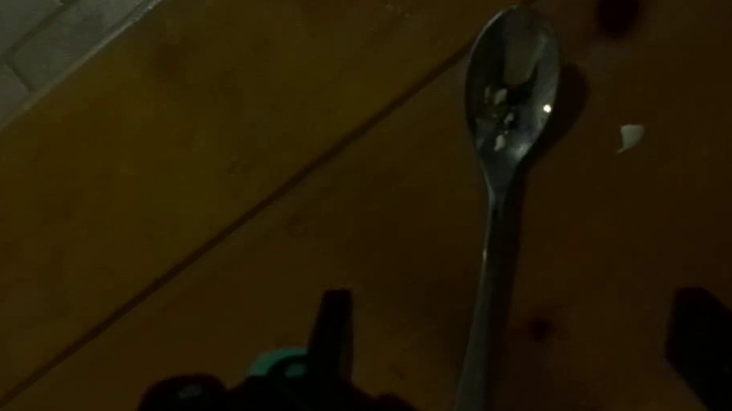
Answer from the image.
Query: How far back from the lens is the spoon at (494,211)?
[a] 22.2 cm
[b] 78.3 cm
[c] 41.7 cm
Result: a
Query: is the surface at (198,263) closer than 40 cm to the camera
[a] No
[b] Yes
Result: b
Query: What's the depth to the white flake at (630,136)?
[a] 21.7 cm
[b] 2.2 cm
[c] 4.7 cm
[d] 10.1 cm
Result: a
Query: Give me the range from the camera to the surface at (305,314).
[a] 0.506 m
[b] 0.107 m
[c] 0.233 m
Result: c
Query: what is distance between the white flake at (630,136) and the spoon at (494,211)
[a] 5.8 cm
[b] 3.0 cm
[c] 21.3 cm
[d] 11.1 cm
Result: a
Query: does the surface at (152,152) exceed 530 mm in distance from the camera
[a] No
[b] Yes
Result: a
